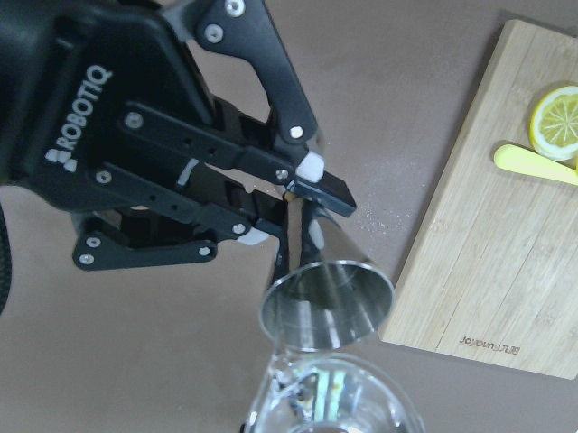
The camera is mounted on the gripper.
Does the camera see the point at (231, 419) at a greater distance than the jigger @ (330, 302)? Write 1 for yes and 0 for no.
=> 1
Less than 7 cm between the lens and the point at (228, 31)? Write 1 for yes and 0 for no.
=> 0
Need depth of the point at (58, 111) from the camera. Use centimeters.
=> 13.5 cm
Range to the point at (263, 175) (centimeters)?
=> 16.9 cm
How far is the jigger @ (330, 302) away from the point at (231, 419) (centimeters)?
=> 41.2 cm
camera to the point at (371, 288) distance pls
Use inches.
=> 6.2 in
